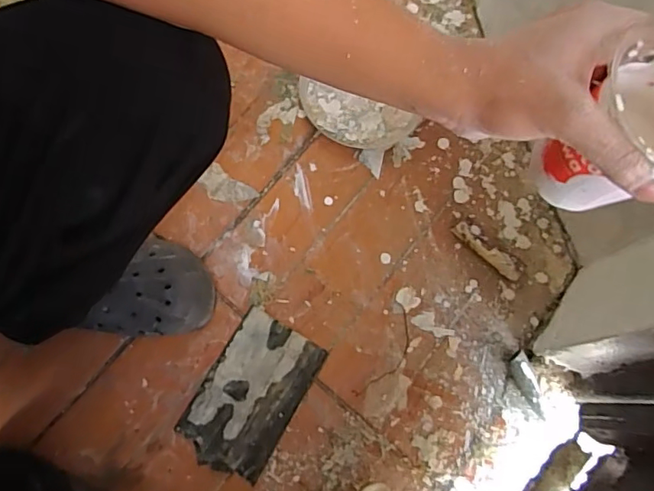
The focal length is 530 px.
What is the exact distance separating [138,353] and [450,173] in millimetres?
475

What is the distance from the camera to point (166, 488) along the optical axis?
0.619 m

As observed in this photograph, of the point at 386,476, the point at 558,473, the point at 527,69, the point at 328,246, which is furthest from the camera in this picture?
the point at 328,246

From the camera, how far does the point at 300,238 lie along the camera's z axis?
0.699 meters

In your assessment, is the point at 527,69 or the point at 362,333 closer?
the point at 527,69

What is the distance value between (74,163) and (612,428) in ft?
1.705

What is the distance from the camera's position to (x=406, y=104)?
1.038 ft

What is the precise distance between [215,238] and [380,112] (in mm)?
289

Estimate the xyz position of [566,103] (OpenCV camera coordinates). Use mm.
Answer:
(123, -73, 271)

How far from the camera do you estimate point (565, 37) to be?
0.286 m

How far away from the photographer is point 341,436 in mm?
646

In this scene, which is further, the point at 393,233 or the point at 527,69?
the point at 393,233

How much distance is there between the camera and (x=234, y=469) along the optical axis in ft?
2.060

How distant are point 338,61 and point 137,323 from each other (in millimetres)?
430

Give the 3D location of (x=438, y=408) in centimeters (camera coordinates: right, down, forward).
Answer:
(13.5, 19.7, 66.0)

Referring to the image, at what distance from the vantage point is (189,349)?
0.658 metres

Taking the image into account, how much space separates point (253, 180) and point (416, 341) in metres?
0.300

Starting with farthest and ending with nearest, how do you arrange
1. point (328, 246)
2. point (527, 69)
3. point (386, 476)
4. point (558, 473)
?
point (328, 246) > point (386, 476) > point (558, 473) > point (527, 69)

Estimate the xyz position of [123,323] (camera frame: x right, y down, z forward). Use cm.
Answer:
(-23.6, 9.0, 60.9)

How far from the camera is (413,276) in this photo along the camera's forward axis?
69.5 cm

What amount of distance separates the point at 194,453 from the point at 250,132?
41.7cm

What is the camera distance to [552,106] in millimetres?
274

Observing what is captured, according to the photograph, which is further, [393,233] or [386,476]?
[393,233]
